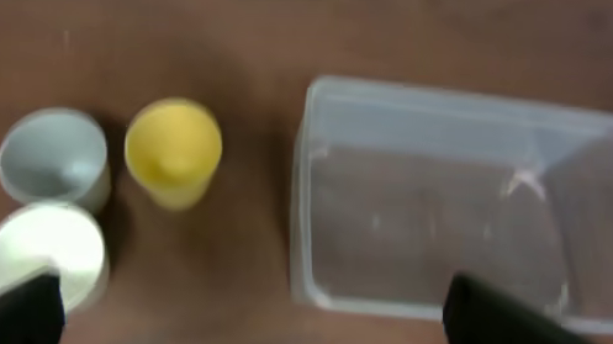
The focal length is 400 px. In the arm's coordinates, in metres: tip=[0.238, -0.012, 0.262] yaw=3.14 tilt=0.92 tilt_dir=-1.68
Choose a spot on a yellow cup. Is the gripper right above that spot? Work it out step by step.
Yellow cup: pixel (173, 138)
Going straight down, the gripper lands at: (201, 331)
Gap right in the image ≈ -0.035 m
Gap up in the image ≈ 0.153 m
Image right, in the arm's axes = (cos(yaw), sin(yaw)) = (cos(3.14), sin(3.14)) = (-1.000, 0.002)
Image up, in the arm's axes = (-sin(yaw), cos(yaw)) = (-0.002, -1.000)
Move = gap right × image right + gap up × image up = -0.035 × (-1.000, 0.002) + 0.153 × (-0.002, -1.000) = (0.035, -0.153) m
Target = tip + move = (0.238, -0.012) + (0.035, -0.153) = (0.273, -0.165) m
Distance to move = √(0.035² + (-0.153)²) = 0.157 m
Lined up (within 0.02 m)? 0.157 ≥ 0.02, so no
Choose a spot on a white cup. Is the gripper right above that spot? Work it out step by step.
White cup: pixel (46, 238)
Going straight down, the gripper lands at: (201, 331)
Gap right in the image ≈ -0.113 m
Gap up in the image ≈ 0.055 m
Image right, in the arm's axes = (cos(yaw), sin(yaw)) = (cos(3.14), sin(3.14)) = (-1.000, 0.002)
Image up, in the arm's axes = (-sin(yaw), cos(yaw)) = (-0.002, -1.000)
Move = gap right × image right + gap up × image up = -0.113 × (-1.000, 0.002) + 0.055 × (-0.002, -1.000) = (0.113, -0.055) m
Target = tip + move = (0.238, -0.012) + (0.113, -0.055) = (0.351, -0.067) m
Distance to move = √(0.113² + (-0.055)²) = 0.126 m
Lined up (within 0.02 m)? 0.126 ≥ 0.02, so no
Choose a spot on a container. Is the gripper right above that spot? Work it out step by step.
Container: pixel (455, 181)
Going straight down, the gripper lands at: (201, 331)
Gap right in the image ≈ 0.262 m
Gap up in the image ≈ 0.149 m
Image right, in the arm's axes = (cos(yaw), sin(yaw)) = (cos(3.14), sin(3.14)) = (-1.000, 0.002)
Image up, in the arm's axes = (-sin(yaw), cos(yaw)) = (-0.002, -1.000)
Move = gap right × image right + gap up × image up = 0.262 × (-1.000, 0.002) + 0.149 × (-0.002, -1.000) = (-0.262, -0.148) m
Target = tip + move = (0.238, -0.012) + (-0.262, -0.148) = (-0.024, -0.160) m
Distance to move = √((-0.262)² + (-0.148)²) = 0.301 m
Lined up (within 0.02 m)? 0.301 ≥ 0.02, so no
